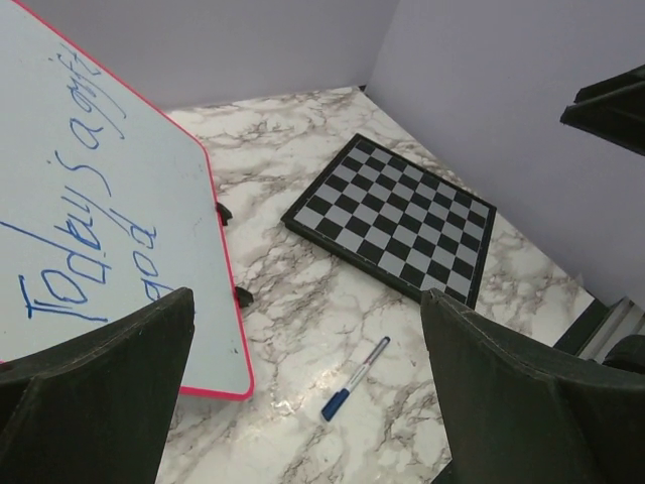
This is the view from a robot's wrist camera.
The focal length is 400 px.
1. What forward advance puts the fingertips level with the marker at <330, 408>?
6.3 cm forward.
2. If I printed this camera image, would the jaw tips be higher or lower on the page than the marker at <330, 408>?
The jaw tips are higher in the camera image.
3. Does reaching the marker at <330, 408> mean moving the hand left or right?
I'm going with right.
